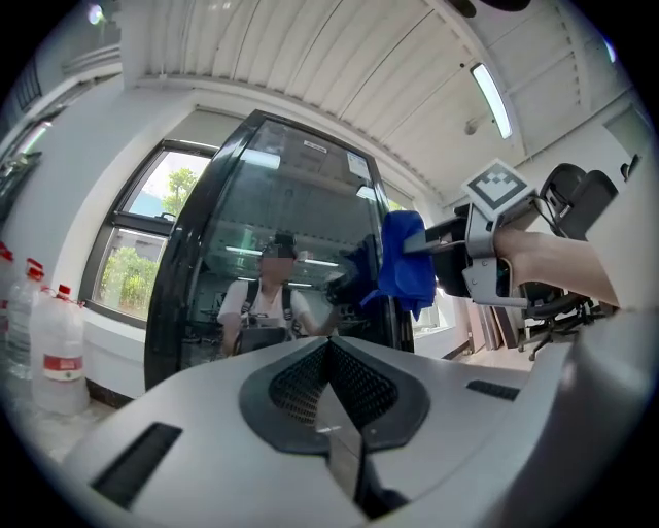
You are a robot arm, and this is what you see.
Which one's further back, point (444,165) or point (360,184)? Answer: Point (444,165)
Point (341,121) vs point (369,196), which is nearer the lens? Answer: Point (369,196)
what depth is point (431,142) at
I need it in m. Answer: 1.84 m
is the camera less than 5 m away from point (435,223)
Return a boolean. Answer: True
